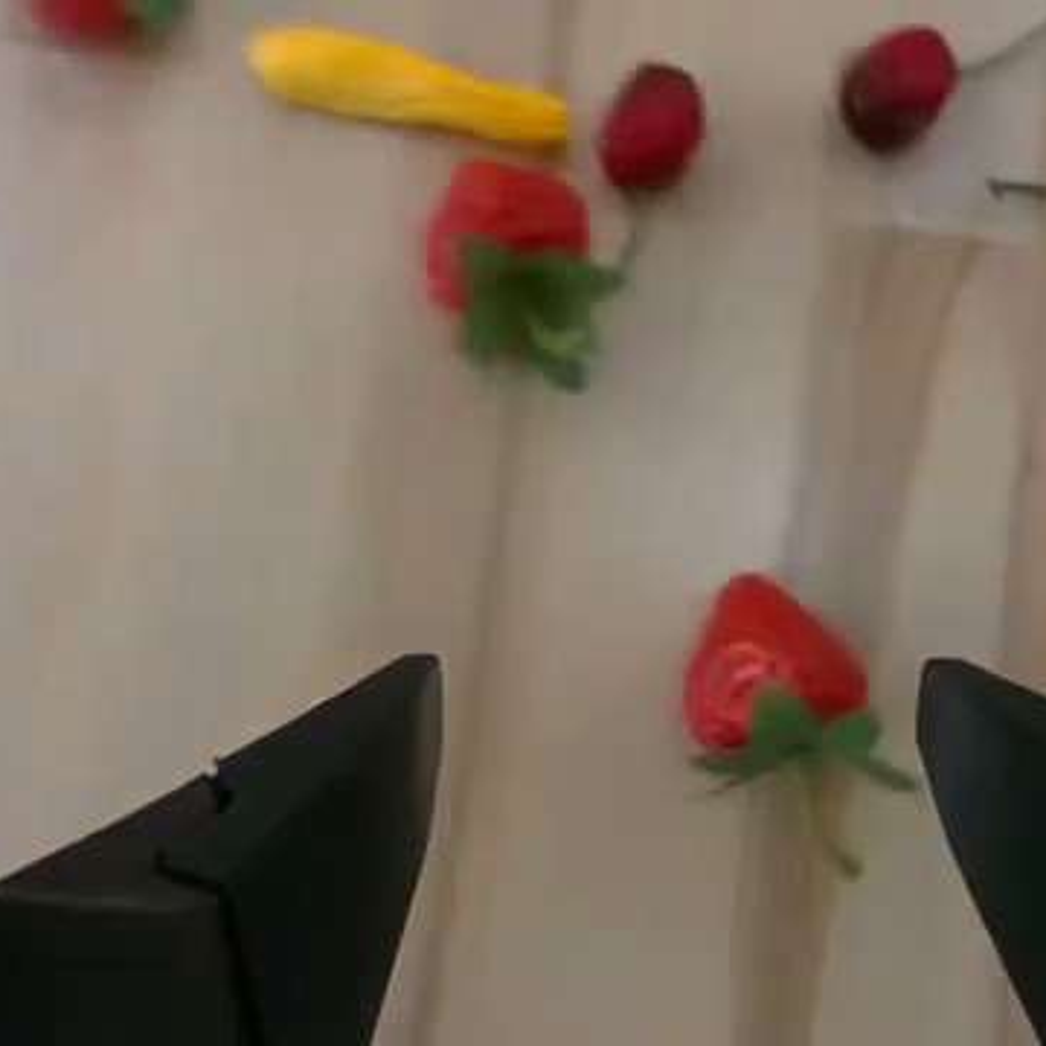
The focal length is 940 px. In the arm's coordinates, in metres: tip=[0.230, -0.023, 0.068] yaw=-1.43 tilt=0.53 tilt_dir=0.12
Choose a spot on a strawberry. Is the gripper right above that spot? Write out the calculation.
Strawberry: pixel (768, 675)
Where the gripper would land: (647, 699)
Gap right in the picture ≈ 0.019 m
Gap up in the picture ≈ 0.003 m
Picture right, in the arm's axes = (cos(yaw), sin(yaw)) = (cos(-1.43), sin(-1.43)) = (0.140, -0.990)
Picture up, in the arm's axes = (-sin(yaw), cos(yaw)) = (0.990, 0.140)
Move = gap right × picture right + gap up × picture up = 0.019 × (0.140, -0.990) + 0.003 × (0.990, 0.140) = (0.006, -0.018) m
New position = tip + move = (0.230, -0.023) + (0.006, -0.018) = (0.236, -0.041) m
Length of the move = √(0.006² + (-0.018)²) = 0.019 m
Lined up (within 0.02 m)? 0.019 < 0.02, so yes
